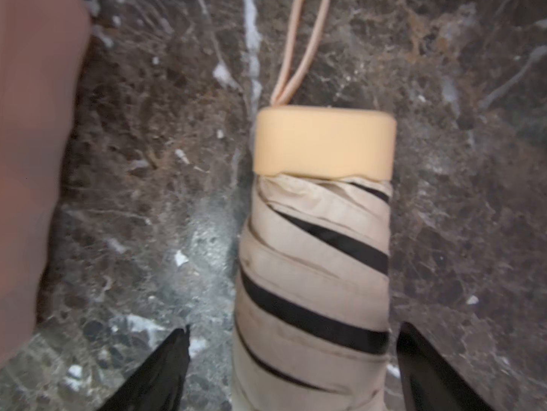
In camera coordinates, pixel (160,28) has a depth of 4 inches.
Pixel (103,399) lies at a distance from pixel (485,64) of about 10 inches.
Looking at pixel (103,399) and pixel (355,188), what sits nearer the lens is pixel (355,188).
